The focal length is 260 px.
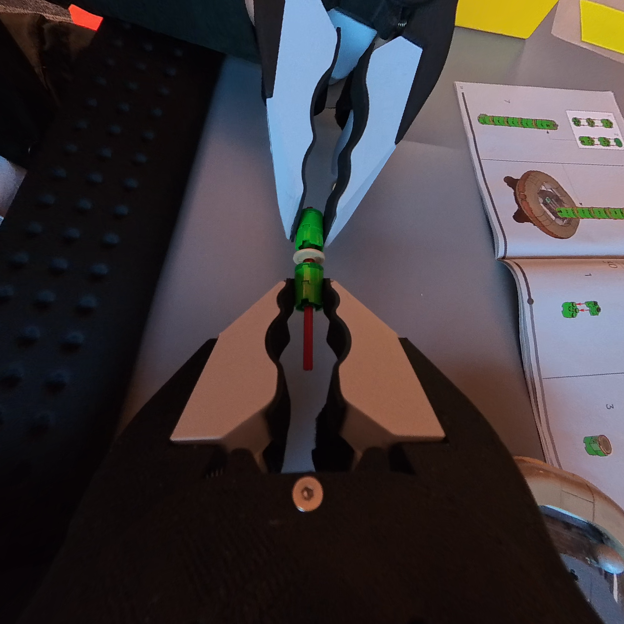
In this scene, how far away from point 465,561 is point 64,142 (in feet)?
0.95

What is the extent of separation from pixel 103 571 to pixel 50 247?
0.640ft

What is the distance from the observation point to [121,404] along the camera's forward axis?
160mm

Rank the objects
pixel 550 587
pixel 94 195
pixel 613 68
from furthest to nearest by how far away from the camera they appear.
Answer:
pixel 613 68, pixel 94 195, pixel 550 587

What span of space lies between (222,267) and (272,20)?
0.13 m

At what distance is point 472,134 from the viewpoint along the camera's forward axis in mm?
247

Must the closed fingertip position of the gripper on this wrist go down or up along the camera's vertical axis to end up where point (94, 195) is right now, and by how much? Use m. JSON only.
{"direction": "up", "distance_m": 0.065}

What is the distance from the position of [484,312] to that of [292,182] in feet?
0.56

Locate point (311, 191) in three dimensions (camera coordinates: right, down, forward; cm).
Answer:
(0.0, -9.9, 21.6)

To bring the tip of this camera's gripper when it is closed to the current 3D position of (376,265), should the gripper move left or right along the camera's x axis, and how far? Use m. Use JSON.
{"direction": "right", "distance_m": 0.052}

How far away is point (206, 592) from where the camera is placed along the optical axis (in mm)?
39

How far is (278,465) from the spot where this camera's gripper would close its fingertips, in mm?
110

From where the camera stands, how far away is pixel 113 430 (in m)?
0.16

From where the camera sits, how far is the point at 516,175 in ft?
0.78

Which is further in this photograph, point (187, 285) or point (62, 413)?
point (187, 285)

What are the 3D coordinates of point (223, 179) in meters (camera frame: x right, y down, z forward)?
(-0.071, -0.107, 0.211)

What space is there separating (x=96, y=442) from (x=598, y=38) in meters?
0.62

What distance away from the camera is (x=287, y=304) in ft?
0.43

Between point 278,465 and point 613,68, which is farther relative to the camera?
point 613,68

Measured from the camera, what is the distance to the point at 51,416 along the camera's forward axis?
13.9cm

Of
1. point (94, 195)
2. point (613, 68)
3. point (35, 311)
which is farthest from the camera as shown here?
point (613, 68)

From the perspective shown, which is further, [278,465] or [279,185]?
[278,465]

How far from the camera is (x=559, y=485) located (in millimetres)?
122

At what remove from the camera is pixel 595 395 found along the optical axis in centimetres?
18.9

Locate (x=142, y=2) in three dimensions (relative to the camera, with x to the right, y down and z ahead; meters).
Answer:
(-0.126, -0.229, 0.194)

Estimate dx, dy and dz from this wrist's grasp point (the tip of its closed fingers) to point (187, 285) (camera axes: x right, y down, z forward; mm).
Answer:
(-87, -5, 33)

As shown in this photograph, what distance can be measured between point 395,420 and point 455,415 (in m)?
0.02
